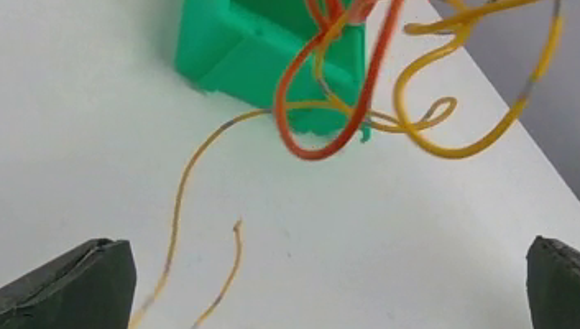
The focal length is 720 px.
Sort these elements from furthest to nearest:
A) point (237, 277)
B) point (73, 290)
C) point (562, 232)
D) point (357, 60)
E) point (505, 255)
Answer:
point (562, 232) > point (505, 255) > point (357, 60) > point (237, 277) > point (73, 290)

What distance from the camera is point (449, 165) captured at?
70.5 cm

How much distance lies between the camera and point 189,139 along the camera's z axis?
0.524 metres

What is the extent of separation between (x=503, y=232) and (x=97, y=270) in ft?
2.080

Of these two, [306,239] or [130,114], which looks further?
[306,239]

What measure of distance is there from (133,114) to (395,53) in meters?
0.332

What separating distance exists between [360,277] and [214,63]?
0.656 ft

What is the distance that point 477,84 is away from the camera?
81.4 centimetres

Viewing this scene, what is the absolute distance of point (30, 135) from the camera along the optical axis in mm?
450

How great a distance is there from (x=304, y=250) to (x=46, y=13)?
248mm

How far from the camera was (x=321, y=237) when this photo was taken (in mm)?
558

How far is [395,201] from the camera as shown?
63.1cm

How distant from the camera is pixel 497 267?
678mm

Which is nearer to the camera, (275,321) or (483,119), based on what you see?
(275,321)

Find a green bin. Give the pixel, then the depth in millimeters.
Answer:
(240,30), 492 millimeters

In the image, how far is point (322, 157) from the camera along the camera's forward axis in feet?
1.938

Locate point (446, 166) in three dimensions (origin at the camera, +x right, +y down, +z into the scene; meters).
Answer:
(0.156, 0.003, 0.701)

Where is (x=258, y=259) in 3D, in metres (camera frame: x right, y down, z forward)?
(-0.021, 0.067, 0.512)
